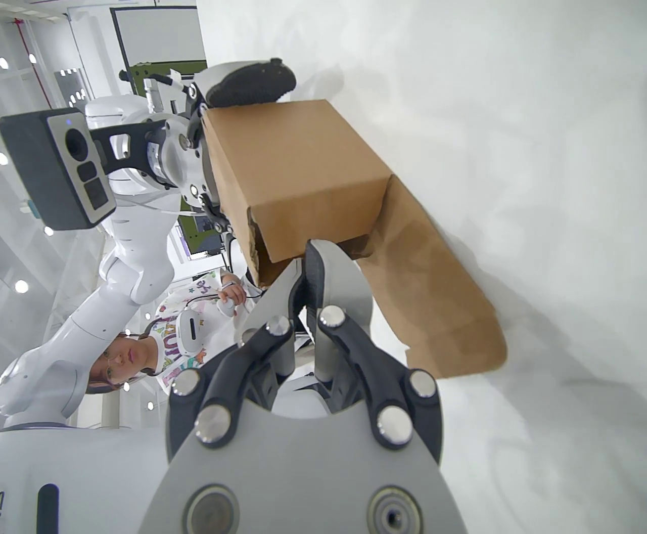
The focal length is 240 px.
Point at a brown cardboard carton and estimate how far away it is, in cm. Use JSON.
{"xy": [295, 175], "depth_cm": 11.8}
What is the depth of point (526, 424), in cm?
9.8
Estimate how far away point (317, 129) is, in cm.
14.2
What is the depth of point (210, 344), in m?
0.818
